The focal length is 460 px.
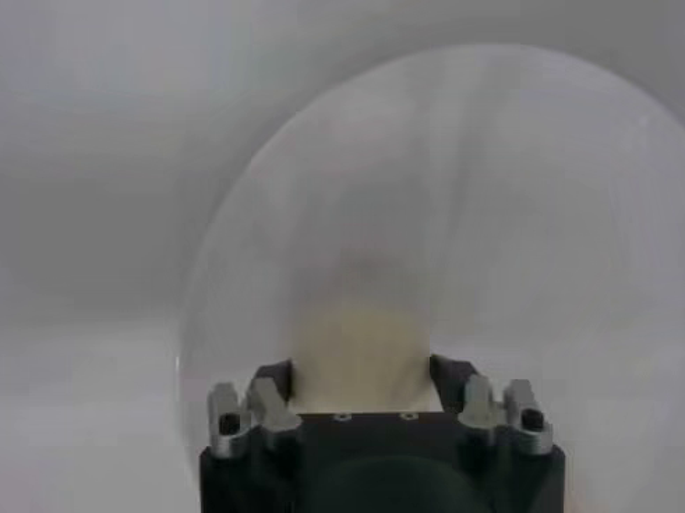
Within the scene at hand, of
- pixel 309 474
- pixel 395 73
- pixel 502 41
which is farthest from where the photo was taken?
pixel 502 41

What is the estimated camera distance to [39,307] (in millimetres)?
218

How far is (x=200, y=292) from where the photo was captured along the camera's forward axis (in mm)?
207

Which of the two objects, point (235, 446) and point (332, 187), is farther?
point (332, 187)

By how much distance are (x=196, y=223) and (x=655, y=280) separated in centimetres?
25.0

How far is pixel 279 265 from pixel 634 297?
198 millimetres

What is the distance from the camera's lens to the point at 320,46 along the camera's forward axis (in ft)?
0.746

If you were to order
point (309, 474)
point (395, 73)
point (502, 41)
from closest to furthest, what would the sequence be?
point (309, 474) < point (395, 73) < point (502, 41)

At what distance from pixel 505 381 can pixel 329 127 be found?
0.164 metres

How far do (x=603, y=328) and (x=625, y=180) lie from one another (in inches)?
3.23

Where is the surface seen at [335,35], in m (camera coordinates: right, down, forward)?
(-0.003, -0.109, 0.228)

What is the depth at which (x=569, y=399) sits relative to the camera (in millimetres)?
257

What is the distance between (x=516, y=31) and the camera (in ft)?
0.792

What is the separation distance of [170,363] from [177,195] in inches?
3.25

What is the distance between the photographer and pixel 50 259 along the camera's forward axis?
8.54 inches

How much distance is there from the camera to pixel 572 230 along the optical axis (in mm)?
248

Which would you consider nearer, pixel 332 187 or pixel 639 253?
pixel 332 187

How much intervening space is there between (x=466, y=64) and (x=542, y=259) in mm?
109

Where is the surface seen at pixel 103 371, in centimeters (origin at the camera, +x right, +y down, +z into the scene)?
(-11.7, 5.6, 22.3)

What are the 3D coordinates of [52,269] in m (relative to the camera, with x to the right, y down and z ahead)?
(-0.138, 0.006, 0.217)

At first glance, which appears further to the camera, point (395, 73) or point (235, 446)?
point (395, 73)

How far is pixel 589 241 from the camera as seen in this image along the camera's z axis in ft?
0.819

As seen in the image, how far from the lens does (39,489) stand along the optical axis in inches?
8.77
